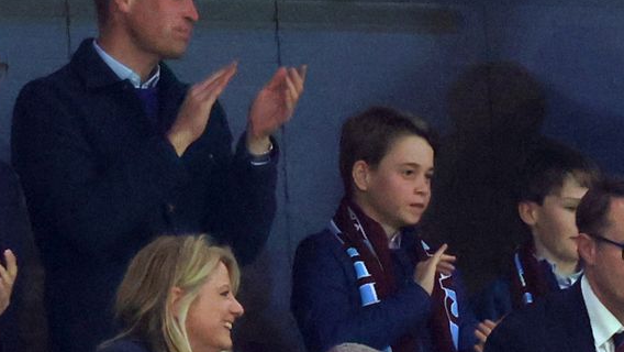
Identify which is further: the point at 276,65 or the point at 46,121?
the point at 276,65

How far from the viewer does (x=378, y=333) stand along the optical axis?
12384 mm

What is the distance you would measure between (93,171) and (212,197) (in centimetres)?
86

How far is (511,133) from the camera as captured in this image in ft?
48.9

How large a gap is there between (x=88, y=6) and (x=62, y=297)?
2.04m

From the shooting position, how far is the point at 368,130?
44.1ft

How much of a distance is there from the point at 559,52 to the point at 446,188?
0.79 metres

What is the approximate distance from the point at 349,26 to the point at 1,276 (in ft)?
12.4

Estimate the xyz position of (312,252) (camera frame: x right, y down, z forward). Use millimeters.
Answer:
(2, 239, 12884)

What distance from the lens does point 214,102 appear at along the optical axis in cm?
1253

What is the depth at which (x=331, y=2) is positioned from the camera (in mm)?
14537

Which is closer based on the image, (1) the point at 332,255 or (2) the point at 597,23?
(1) the point at 332,255

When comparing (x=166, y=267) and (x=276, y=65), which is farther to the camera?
(x=276, y=65)

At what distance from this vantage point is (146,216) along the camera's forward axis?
12.2 metres

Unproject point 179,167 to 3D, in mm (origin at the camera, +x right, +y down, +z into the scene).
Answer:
(-384, -24, 11914)

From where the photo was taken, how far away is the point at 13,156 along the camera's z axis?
40.7 feet

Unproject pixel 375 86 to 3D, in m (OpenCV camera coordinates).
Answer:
(0.22, -0.32, 14.63)

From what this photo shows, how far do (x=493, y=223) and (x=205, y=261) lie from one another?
3683mm

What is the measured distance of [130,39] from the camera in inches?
496

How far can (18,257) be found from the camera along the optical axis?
11971 mm

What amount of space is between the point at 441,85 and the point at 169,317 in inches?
162
